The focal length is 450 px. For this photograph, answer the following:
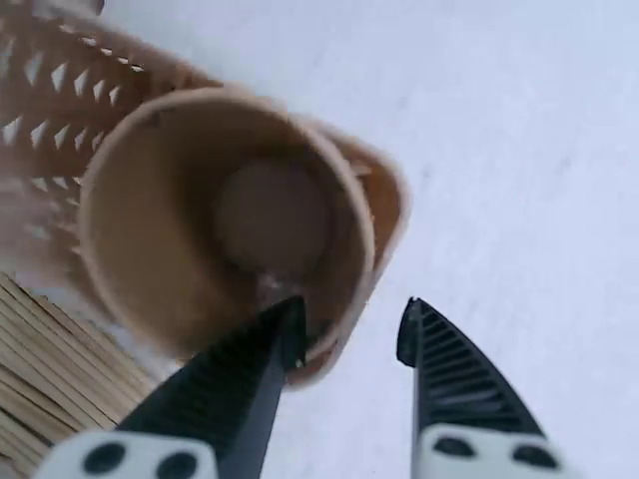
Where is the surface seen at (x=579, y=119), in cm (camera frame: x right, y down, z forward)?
(16.0, -7.7, 28.9)

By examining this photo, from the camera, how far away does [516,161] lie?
28.7 centimetres

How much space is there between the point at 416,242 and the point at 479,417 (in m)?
0.204

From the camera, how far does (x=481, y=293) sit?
286 mm

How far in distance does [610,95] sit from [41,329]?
1.260ft

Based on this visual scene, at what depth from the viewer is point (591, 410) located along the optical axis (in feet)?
0.947

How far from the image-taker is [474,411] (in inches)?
3.39

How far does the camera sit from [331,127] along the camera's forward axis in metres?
0.281

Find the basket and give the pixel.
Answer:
[125,85]

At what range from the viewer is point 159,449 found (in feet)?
0.240

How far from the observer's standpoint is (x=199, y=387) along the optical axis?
0.310 ft

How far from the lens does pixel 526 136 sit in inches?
11.32

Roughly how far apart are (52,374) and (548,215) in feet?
1.058

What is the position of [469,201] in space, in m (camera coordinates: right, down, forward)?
(0.089, -0.025, 0.286)

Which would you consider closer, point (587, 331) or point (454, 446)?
point (454, 446)

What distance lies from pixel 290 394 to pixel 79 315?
13.7cm

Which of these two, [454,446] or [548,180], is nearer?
[454,446]

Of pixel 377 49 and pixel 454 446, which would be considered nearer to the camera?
pixel 454 446
